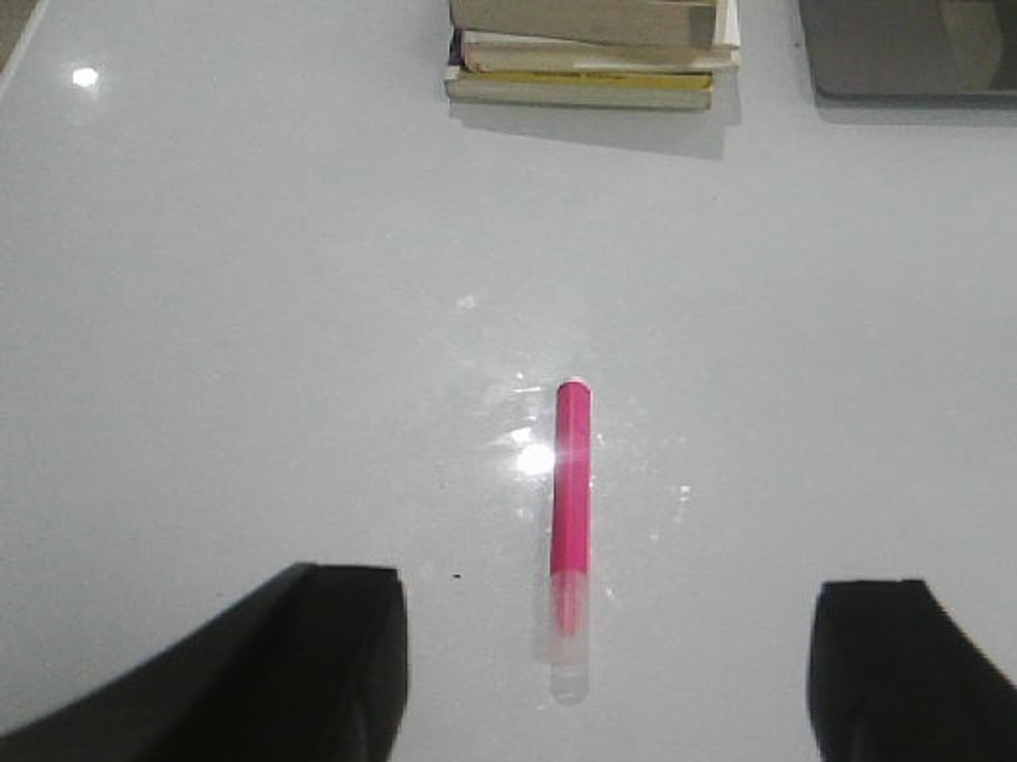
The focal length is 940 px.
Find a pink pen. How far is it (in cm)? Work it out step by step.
Location: (572, 444)
Endpoints: (570, 381), (570, 701)
Size in the image = 701 − 381 = 320 px
Real size ≈ 14.2 cm
Depth = focal length × real size ÷ size in the image = 940 × 14.2 ÷ 320 = 41.7 cm
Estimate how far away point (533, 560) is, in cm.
39.9
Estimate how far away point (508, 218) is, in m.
0.503
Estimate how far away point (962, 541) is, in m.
0.409
